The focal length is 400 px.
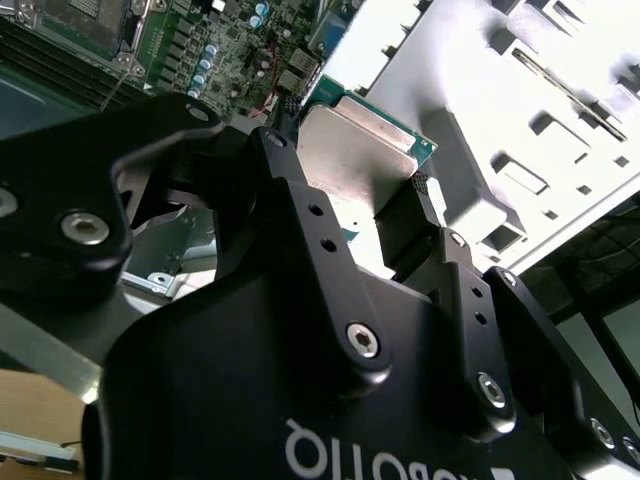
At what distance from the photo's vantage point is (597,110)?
1.122ft

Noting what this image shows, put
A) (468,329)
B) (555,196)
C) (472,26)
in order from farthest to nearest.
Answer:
(555,196) → (472,26) → (468,329)

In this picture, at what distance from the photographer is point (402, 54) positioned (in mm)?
318

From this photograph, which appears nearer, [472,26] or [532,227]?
[472,26]

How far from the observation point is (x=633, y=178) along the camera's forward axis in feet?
1.30

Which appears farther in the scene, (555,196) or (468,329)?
(555,196)

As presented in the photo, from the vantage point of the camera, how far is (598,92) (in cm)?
33.5

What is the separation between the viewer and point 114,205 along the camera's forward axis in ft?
0.23

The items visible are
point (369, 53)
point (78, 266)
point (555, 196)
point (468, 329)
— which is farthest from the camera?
point (555, 196)

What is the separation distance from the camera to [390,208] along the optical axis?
15.3 centimetres

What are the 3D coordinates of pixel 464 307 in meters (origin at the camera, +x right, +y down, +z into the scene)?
(0.035, 0.016, 0.094)

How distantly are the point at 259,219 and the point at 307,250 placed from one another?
26mm

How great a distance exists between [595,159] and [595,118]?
6.0 centimetres

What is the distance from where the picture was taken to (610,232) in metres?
1.50

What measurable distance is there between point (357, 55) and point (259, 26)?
16.5cm

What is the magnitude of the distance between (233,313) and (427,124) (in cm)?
33.1

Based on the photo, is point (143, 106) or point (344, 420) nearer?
point (344, 420)

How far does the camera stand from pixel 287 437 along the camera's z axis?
5.9 centimetres

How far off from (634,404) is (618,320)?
270mm

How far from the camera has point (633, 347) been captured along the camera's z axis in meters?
1.25

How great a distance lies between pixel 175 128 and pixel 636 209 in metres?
1.69

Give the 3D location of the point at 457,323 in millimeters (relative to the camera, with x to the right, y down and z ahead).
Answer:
(32, 19, 89)

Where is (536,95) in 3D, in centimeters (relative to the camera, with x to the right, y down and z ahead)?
(18.8, -12.3, 33.7)
